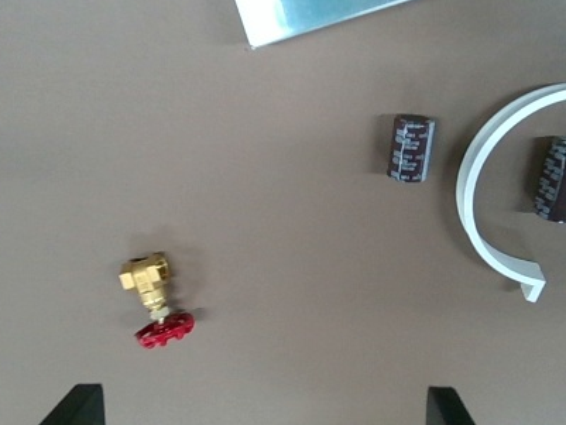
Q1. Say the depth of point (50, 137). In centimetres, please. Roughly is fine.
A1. It's roughly 44 cm from the lens.

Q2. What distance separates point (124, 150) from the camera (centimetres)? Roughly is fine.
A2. Roughly 44 cm.

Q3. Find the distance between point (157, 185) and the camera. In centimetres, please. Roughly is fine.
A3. Point (157, 185) sits about 45 cm away.

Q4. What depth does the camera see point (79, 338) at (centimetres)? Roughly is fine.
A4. About 52 cm from the camera.

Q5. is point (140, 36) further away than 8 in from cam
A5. yes

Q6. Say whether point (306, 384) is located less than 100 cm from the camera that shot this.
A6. yes

